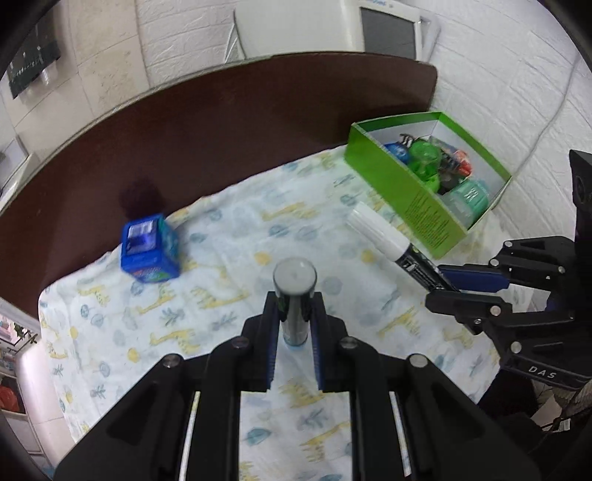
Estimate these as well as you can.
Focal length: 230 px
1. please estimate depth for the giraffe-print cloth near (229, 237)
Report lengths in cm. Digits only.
25.2
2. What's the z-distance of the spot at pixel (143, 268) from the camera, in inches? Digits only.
7.1
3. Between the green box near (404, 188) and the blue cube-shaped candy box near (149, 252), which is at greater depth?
green box
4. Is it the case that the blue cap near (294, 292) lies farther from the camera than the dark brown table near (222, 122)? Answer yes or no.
No
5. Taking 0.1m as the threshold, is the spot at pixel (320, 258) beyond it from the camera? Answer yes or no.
Yes
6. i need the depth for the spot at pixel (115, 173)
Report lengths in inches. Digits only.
6.3
